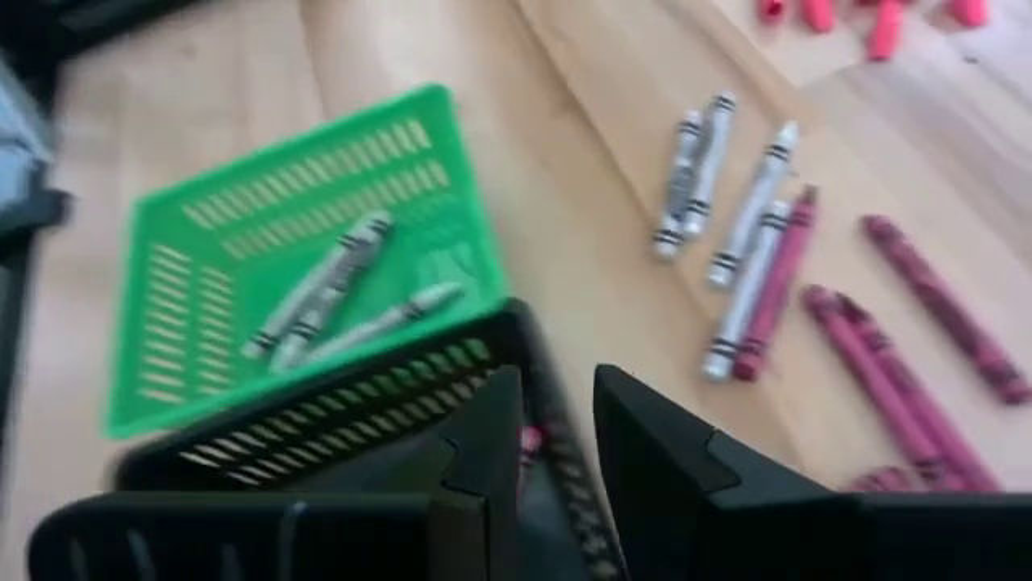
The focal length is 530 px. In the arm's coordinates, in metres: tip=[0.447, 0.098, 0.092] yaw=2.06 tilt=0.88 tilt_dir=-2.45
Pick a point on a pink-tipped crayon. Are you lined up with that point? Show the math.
Pink-tipped crayon: at (750, 360)
Going straight down, the gripper lands at: (590, 438)
Offset right in the picture ~ 0.056 m
Offset up in the picture ~ 0.036 m
Picture right, in the arm's axes = (cos(yaw), sin(yaw)) = (cos(2.06), sin(2.06)) = (-0.470, 0.883)
Picture up, in the arm's axes = (-sin(yaw), cos(yaw)) = (-0.883, -0.470)
Move = offset right * picture right + offset up * picture up = 0.056 * (-0.470, 0.883) + 0.036 * (-0.883, -0.470) = (-0.058, 0.033) m
Target = tip + move = (0.447, 0.098) + (-0.058, 0.033) = (0.389, 0.131) m
Length of the move = sqrt((-0.058)**2 + 0.033**2) = 0.067 m
Lined up (within 0.02 m)? 0.067 >= 0.02, so no
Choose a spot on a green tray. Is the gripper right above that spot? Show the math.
Green tray: at (234, 231)
Going straight down, the gripper lands at: (590, 438)
Offset right in the picture ~ -0.169 m
Offset up in the picture ~ 0.113 m
Picture right, in the arm's axes = (cos(yaw), sin(yaw)) = (cos(2.06), sin(2.06)) = (-0.470, 0.883)
Picture up, in the arm's axes = (-sin(yaw), cos(yaw)) = (-0.883, -0.470)
Move = offset right * picture right + offset up * picture up = -0.169 * (-0.470, 0.883) + 0.113 * (-0.883, -0.470) = (-0.020, -0.202) m
Target = tip + move = (0.447, 0.098) + (-0.020, -0.202) = (0.427, -0.104) m
Length of the move = sqrt((-0.020)**2 + (-0.202)**2) = 0.203 m
Lined up (within 0.02 m)? 0.203 >= 0.02, so no
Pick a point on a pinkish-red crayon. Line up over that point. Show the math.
Pinkish-red crayon: at (994, 365)
Going straight down, the gripper lands at: (590, 438)
Offset right in the picture ~ 0.133 m
Offset up in the picture ~ 0.029 m
Picture right, in the arm's axes = (cos(yaw), sin(yaw)) = (cos(2.06), sin(2.06)) = (-0.470, 0.883)
Picture up, in the arm's axes = (-sin(yaw), cos(yaw)) = (-0.883, -0.470)
Move = offset right * picture right + offset up * picture up = 0.133 * (-0.470, 0.883) + 0.029 * (-0.883, -0.470) = (-0.088, 0.104) m
Target = tip + move = (0.447, 0.098) + (-0.088, 0.104) = (0.359, 0.202) m
Length of the move = sqrt((-0.088)**2 + 0.104**2) = 0.136 m
Lined up already (within 0.02 m)? 0.136 >= 0.02, so no
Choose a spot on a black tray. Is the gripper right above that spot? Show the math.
Black tray: at (313, 438)
Going straight down, the gripper lands at: (590, 438)
Offset right in the picture ~ -0.107 m
Offset up in the picture ~ 0.010 m
Picture right, in the arm's axes = (cos(yaw), sin(yaw)) = (cos(2.06), sin(2.06)) = (-0.470, 0.883)
Picture up, in the arm's axes = (-sin(yaw), cos(yaw)) = (-0.883, -0.470)
Move = offset right * picture right + offset up * picture up = -0.107 * (-0.470, 0.883) + 0.010 * (-0.883, -0.470) = (0.041, -0.099) m
Target = tip + move = (0.447, 0.098) + (0.041, -0.099) = (0.488, -0.001) m
Length of the move = sqrt(0.041**2 + (-0.099)**2) = 0.107 m
Lined up (within 0.02 m)? 0.107 >= 0.02, so no
